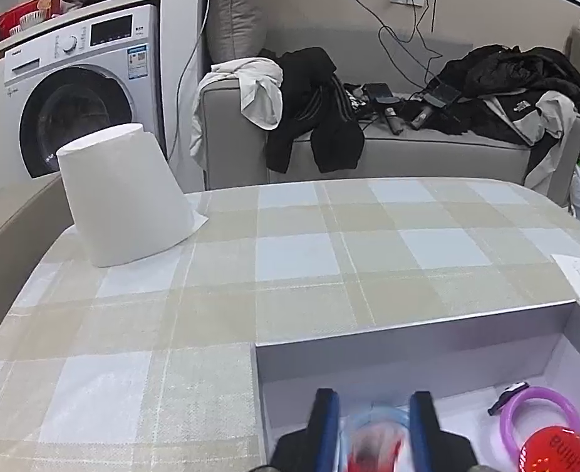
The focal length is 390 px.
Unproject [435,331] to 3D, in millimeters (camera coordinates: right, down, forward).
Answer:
(68, 44, 168)

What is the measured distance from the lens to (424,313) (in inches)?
10.52

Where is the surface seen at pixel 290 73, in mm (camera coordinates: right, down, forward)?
(-21, -547, 1216)

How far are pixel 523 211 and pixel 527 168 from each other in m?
0.941

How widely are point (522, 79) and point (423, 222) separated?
3.842 ft

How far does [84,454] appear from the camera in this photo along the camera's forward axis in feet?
0.571

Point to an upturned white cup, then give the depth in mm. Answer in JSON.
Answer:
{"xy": [122, 195], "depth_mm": 335}

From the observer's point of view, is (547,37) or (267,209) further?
(547,37)

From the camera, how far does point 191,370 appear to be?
0.231 m

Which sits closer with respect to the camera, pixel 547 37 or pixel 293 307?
pixel 293 307

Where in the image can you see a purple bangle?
(534,416)

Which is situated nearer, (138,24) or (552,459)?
(552,459)

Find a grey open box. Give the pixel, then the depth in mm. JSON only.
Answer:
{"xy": [408, 343], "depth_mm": 170}

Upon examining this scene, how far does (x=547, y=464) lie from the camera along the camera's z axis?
108mm

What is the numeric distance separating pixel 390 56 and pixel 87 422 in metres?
1.665

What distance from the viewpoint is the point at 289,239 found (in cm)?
37.3

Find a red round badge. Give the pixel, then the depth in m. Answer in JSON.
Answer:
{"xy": [555, 457], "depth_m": 0.109}

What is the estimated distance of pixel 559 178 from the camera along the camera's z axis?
1167 mm

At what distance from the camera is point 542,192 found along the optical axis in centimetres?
119.7

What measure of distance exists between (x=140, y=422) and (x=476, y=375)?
7.79 inches

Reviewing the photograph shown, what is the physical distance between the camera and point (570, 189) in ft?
4.110
